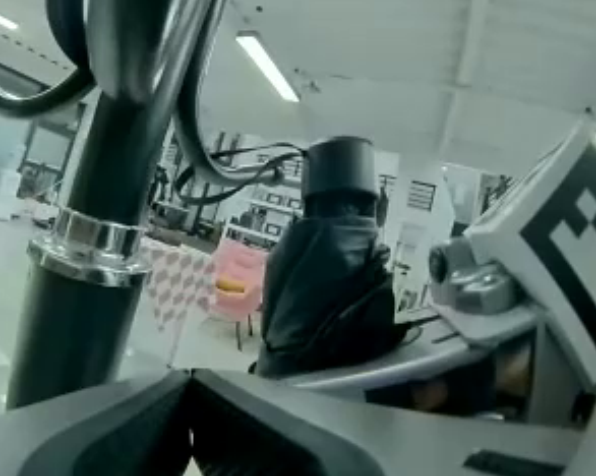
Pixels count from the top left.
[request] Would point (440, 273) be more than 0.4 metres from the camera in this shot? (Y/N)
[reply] N.
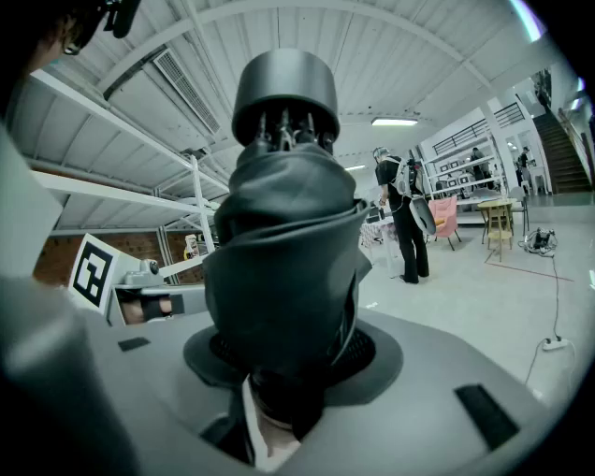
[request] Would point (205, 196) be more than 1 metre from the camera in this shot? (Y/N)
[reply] Y.
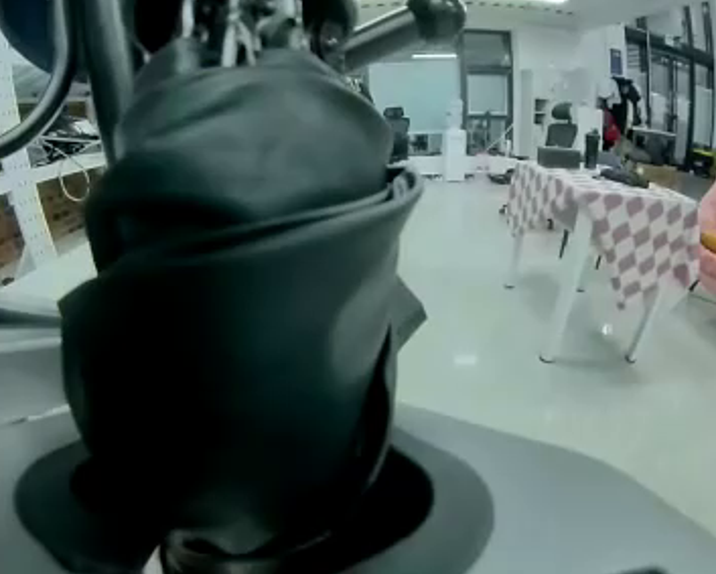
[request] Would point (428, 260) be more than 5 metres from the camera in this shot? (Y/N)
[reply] N.
